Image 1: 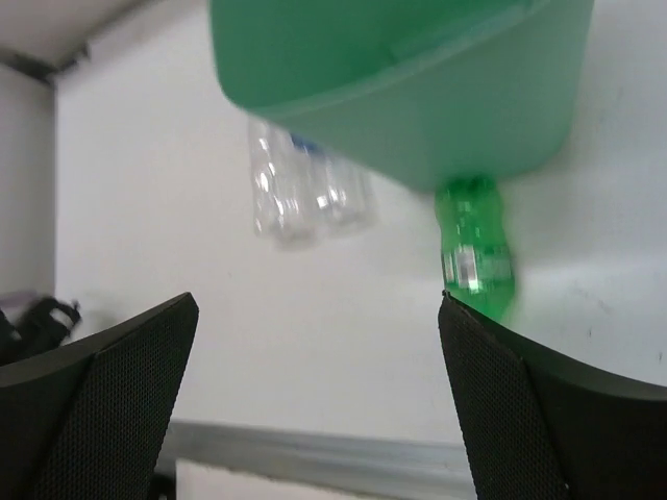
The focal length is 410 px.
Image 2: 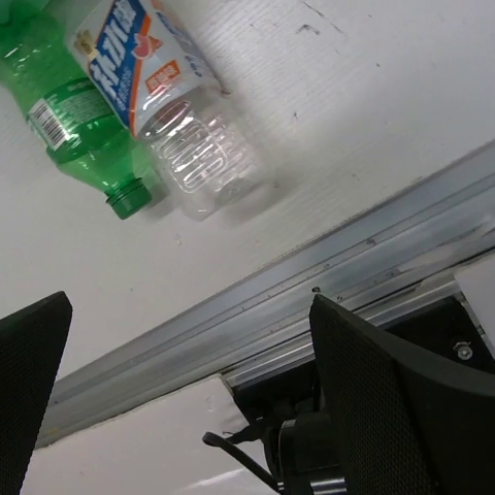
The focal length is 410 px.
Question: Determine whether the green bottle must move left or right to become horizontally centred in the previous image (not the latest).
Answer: left

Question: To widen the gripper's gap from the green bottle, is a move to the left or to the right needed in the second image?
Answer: right

